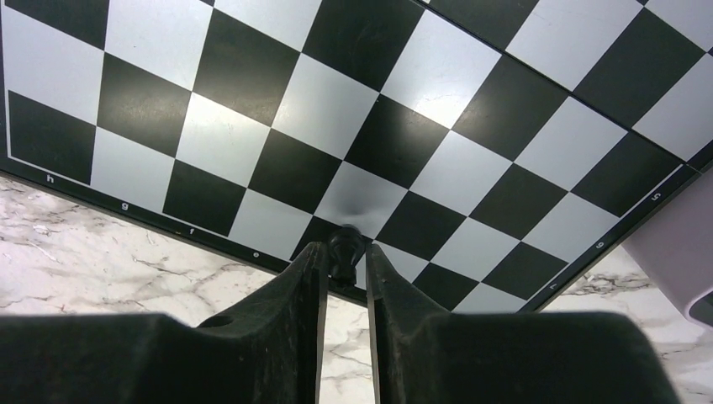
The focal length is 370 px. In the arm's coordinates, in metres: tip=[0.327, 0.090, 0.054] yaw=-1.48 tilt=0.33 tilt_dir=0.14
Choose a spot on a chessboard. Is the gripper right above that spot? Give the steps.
Chessboard: pixel (478, 128)
Going straight down, the gripper lands at: (348, 218)
Error right in the image ≈ 0.053 m
Error up in the image ≈ 0.043 m
Image right, in the arm's axes = (cos(yaw), sin(yaw)) = (cos(-1.48), sin(-1.48)) = (0.091, -0.996)
Image up, in the arm's axes = (-sin(yaw), cos(yaw)) = (0.996, 0.091)
Move = error right × image right + error up × image up = 0.053 × (0.091, -0.996) + 0.043 × (0.996, 0.091) = (0.048, -0.049) m
New position = tip + move = (0.327, 0.090) + (0.048, -0.049) = (0.375, 0.041) m
Distance to move = √(0.048² + (-0.049)²) = 0.069 m
Lined up (within 0.02 m)? 0.069 ≥ 0.02, so no
